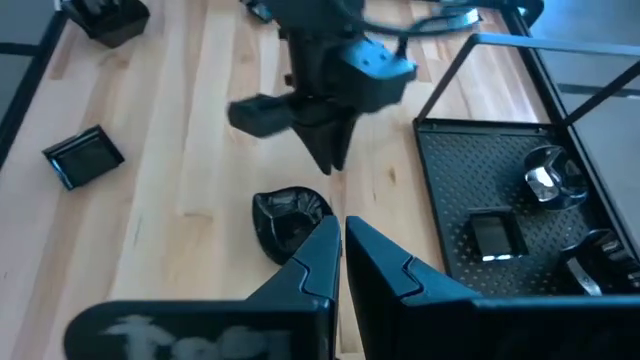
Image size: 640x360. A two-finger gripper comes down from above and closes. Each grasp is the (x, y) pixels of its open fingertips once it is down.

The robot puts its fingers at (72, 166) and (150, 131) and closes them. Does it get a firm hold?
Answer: No

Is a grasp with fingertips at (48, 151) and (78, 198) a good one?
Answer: Yes

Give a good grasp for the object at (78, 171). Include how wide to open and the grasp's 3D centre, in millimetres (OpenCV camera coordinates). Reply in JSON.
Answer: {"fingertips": [[49, 180], [124, 141]], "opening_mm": 84, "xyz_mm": [-259, -20, 364]}

